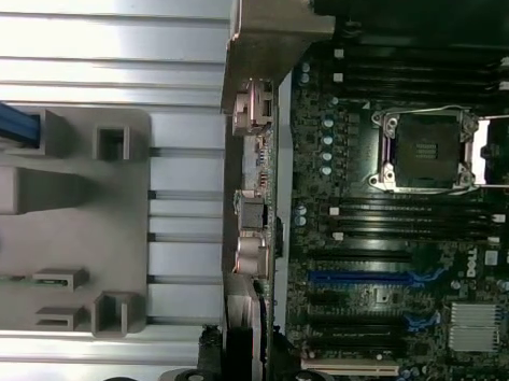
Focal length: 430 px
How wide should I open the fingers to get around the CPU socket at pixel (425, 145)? 8.2 cm
